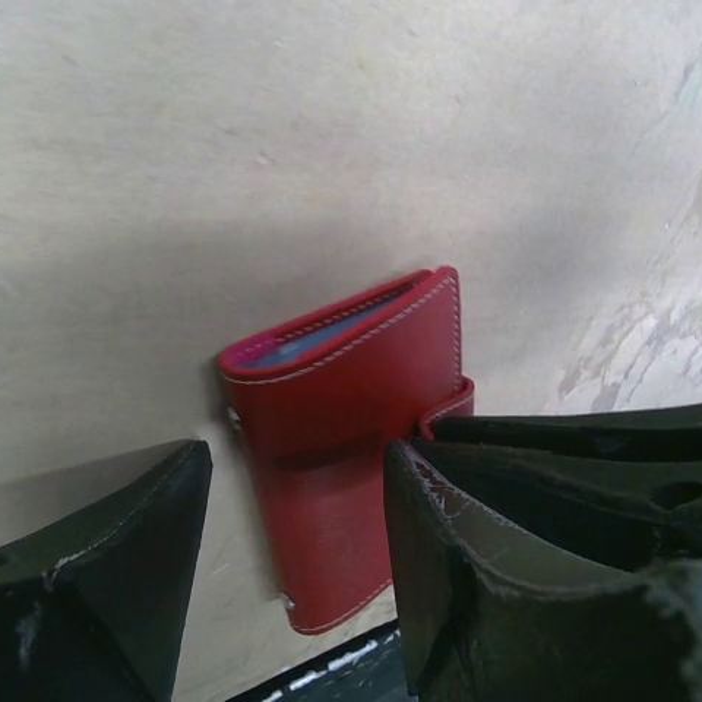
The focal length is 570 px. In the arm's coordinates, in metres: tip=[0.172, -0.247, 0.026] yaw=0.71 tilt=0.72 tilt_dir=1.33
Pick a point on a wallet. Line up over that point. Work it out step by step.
Wallet: at (356, 376)
Where the gripper would land: (294, 451)
Offset right in the picture ~ 0.018 m
Offset up in the picture ~ 0.018 m
Picture right, in the arm's axes = (cos(yaw), sin(yaw)) = (cos(0.71), sin(0.71)) = (0.758, 0.652)
Picture up, in the arm's axes = (-sin(yaw), cos(yaw)) = (-0.652, 0.758)
Move = offset right * picture right + offset up * picture up = 0.018 * (0.758, 0.652) + 0.018 * (-0.652, 0.758) = (0.002, 0.025) m
Goal = tip + move = (0.172, -0.247) + (0.002, 0.025) = (0.174, -0.222) m
Distance to move = sqrt(0.002**2 + 0.025**2) = 0.025 m
Lined up before moving (within 0.02 m)? 0.025 >= 0.02, so no
